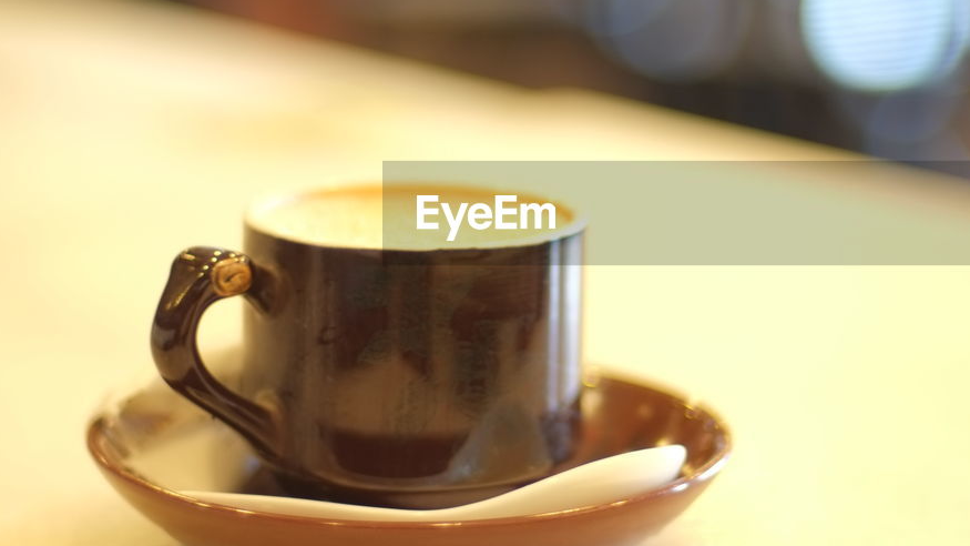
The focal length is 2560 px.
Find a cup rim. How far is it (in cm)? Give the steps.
Location: (436, 188)
Edge pixels: (245, 210), (585, 224)
Apparent span = √((585 − 245)² + (224 − 210)²) = 340 px
True span ≈ 8.1 cm
Depth = focal length × true span / apparent span = 2560 × 8.1 / 340 = 61.0 cm
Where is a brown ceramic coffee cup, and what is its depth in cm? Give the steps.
Location: (390, 342)
Edge pixels: (155, 325), (578, 355)
Apparent span = √((578 − 155)² + (355 − 325)²) = 424 px
True span ≈ 9.7 cm
Depth = focal length × true span / apparent span = 2560 × 9.7 / 424 = 58.6 cm
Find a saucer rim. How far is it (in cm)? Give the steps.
Location: (472, 523)
Edge pixels: (109, 472), (727, 459)
Apparent span = √((727 − 109)² + (472 − 459)²) = 618 px
True span ≈ 14.1 cm
Depth = focal length × true span / apparent span = 2560 × 14.1 / 618 = 58.4 cm
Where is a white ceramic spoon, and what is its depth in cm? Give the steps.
Location: (500, 505)
Edge pixels: (181, 493), (675, 476)
Apparent span = √((675 − 181)² + (493 − 476)²) = 494 px
True span ≈ 10.9 cm
Depth = focal length × true span / apparent span = 2560 × 10.9 / 494 = 56.5 cm
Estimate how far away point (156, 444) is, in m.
0.62
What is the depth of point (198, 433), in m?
0.63
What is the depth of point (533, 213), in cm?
61.4
